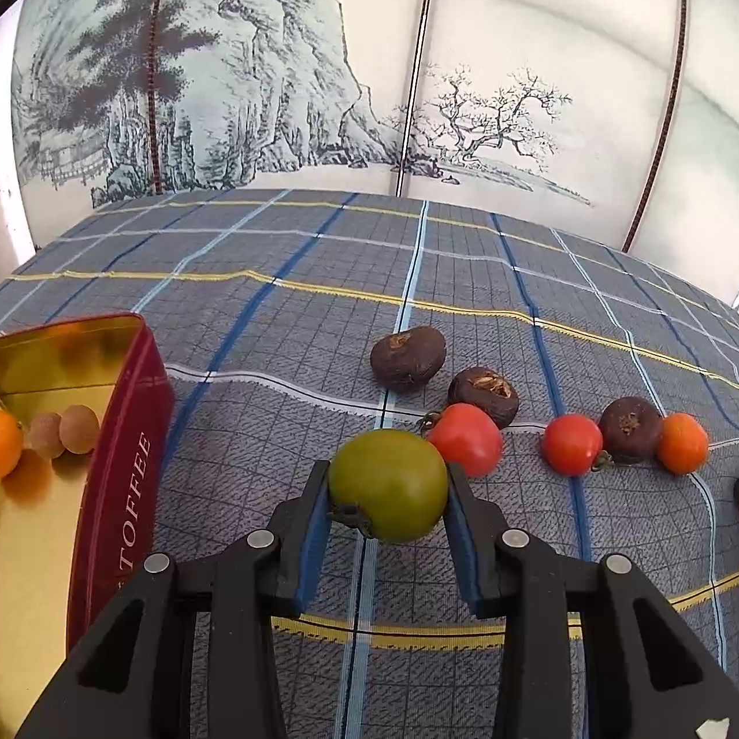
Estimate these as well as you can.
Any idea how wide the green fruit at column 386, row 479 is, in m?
0.03 meters.
